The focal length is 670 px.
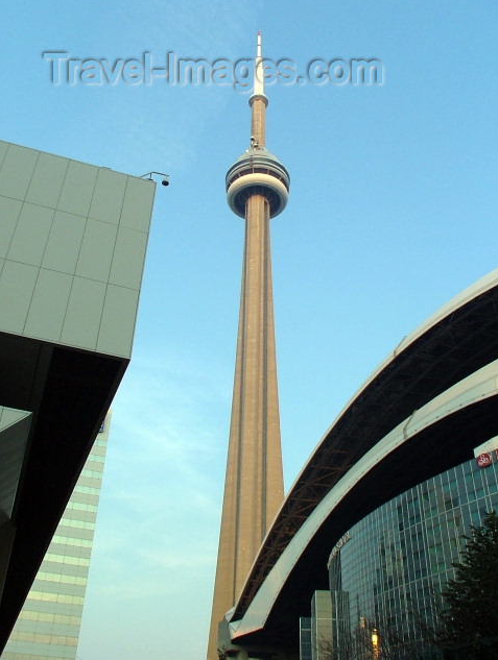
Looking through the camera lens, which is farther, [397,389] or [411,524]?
[397,389]

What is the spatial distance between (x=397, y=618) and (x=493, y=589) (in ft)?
56.1

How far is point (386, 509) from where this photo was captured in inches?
1742

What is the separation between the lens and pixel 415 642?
123 ft

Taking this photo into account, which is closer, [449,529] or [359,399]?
[449,529]

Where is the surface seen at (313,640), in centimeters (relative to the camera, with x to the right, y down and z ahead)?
(517, 2481, 5329)

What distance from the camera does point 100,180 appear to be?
69.6ft

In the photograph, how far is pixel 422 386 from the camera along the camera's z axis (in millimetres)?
48767

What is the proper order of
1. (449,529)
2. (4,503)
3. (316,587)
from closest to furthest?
(4,503) < (449,529) < (316,587)

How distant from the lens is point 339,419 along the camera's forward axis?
51.0 m

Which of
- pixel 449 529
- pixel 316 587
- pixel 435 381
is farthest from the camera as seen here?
pixel 316 587

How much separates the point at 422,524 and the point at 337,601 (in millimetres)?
14861

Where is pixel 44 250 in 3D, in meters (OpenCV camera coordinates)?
(-5.85, -2.27, 19.16)

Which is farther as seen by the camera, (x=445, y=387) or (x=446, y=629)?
(x=445, y=387)

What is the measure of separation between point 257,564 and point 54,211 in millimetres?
56917

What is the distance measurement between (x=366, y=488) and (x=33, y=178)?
35568 millimetres

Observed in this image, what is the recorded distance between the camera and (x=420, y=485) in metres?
40.7

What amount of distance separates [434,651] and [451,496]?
371 inches

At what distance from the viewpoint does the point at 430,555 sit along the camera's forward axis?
38.6 metres

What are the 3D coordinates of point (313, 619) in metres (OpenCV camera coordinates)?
(5.23, 23.43, 53.94)

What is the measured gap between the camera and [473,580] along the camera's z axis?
28189mm

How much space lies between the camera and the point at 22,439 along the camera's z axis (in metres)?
17.4

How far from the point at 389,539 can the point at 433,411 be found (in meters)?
10.1
